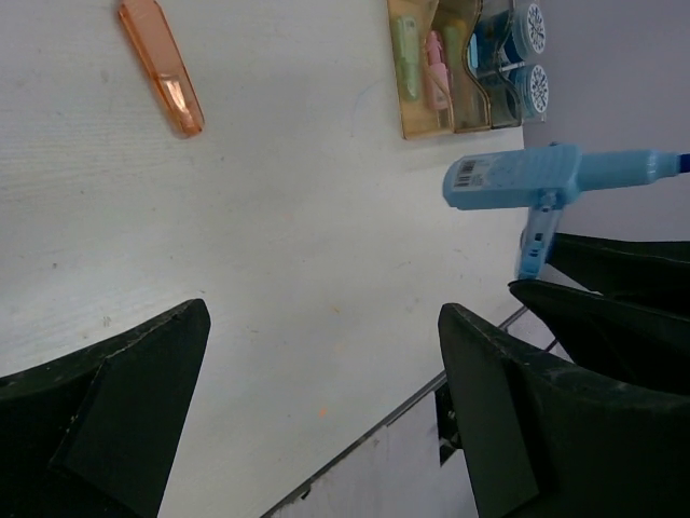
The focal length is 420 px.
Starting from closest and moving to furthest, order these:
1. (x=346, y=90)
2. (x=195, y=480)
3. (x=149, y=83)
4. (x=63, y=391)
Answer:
(x=63, y=391)
(x=149, y=83)
(x=195, y=480)
(x=346, y=90)

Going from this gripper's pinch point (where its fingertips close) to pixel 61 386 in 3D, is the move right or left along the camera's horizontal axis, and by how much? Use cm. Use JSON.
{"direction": "left", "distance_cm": 4.3}

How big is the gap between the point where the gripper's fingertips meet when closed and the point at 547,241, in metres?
0.090

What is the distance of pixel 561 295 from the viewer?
0.607 feet

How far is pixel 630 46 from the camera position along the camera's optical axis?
0.596 meters

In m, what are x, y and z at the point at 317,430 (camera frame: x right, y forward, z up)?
(-0.018, 0.393, -0.155)

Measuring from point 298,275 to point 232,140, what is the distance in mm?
123

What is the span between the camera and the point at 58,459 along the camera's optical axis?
0.238ft

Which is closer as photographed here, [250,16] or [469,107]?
[250,16]

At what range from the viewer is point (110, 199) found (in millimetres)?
263

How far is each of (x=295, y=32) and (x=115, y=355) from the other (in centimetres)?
33.9

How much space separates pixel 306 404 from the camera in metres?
0.383

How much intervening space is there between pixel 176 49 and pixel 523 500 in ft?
0.997

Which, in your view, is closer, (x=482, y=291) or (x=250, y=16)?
(x=250, y=16)

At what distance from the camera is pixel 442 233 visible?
52.3 cm

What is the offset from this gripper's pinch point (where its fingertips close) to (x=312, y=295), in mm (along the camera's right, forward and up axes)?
(-17, 232, -12)

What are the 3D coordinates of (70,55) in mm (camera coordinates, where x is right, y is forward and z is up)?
(-156, 244, 121)

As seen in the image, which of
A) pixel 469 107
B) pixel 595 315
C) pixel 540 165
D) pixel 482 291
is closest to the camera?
pixel 540 165

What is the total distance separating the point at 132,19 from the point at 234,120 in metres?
0.089

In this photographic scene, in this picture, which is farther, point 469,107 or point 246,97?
point 469,107

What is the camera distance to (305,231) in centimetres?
37.3

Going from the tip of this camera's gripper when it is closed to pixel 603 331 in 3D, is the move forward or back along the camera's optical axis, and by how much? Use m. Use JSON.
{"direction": "forward", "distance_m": 0.039}

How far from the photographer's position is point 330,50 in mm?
382

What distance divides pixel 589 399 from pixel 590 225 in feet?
2.447

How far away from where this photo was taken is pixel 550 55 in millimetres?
664

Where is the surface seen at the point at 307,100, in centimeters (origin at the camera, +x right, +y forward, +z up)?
(-2.5, 36.8, 14.1)

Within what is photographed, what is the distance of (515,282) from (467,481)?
1.697 ft
